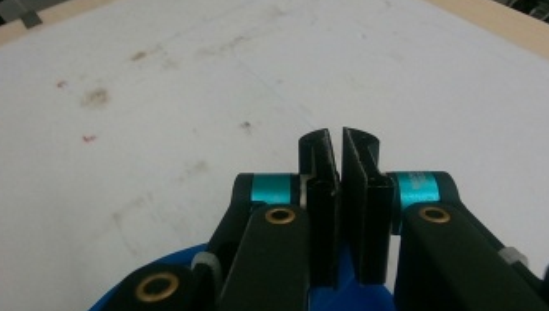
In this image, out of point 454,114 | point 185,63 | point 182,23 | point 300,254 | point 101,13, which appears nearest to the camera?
point 300,254

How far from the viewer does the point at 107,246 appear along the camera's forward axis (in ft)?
0.82

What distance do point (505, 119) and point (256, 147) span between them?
0.19 meters

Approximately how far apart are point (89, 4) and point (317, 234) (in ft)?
1.69

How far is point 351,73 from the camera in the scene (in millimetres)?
323

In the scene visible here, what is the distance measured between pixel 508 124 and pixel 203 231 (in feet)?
0.78

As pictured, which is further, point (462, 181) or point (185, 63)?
point (185, 63)

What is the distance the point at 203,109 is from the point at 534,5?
146.8 cm

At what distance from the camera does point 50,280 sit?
0.24 meters

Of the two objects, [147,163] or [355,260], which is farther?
[147,163]

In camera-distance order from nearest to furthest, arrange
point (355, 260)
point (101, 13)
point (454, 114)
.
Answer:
point (355, 260) < point (454, 114) < point (101, 13)

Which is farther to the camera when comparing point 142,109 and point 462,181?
point 142,109

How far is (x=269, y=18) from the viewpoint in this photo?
398mm

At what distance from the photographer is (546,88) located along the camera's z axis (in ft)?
0.91

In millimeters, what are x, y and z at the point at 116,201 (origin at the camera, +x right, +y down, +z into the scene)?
(-116, 34, 272)

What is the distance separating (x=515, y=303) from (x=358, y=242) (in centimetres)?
4.3

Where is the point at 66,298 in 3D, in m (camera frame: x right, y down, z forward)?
(-0.129, 0.090, 0.230)

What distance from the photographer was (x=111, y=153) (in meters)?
0.30

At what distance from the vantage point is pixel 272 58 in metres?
0.35

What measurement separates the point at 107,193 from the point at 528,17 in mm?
416

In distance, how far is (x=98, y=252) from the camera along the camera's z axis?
0.811 feet

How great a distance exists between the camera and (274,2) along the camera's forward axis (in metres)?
0.42

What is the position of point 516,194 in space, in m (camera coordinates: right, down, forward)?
(0.160, 0.026, 0.224)
